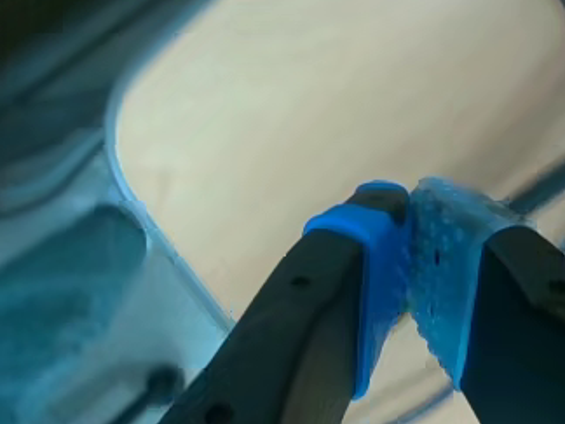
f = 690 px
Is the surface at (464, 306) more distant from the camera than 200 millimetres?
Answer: no
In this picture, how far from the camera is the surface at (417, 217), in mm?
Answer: 128 millimetres
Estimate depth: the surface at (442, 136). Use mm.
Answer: 345 millimetres
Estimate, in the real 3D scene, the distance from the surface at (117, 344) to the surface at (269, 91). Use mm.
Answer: 873 millimetres
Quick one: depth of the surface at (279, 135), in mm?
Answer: 353 millimetres
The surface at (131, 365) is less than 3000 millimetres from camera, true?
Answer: yes
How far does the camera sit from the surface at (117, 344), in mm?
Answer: 1137 millimetres
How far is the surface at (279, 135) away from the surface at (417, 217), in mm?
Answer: 230 millimetres
